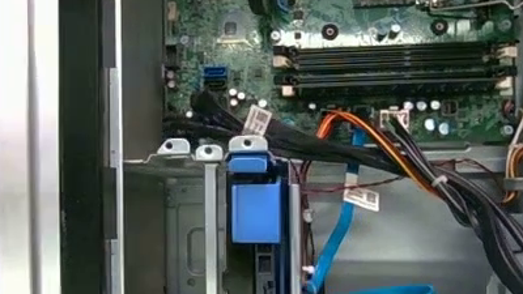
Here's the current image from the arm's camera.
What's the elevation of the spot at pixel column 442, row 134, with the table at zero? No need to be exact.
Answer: roughly 2 centimeters
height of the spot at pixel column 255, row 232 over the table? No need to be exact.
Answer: roughly 16 centimeters
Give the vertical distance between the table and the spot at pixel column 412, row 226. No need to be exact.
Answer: roughly 0 centimeters
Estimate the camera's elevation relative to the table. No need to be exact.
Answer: roughly 39 centimeters
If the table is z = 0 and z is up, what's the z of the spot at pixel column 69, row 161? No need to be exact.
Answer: roughly 18 centimeters
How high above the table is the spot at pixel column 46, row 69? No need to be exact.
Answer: roughly 0 centimeters
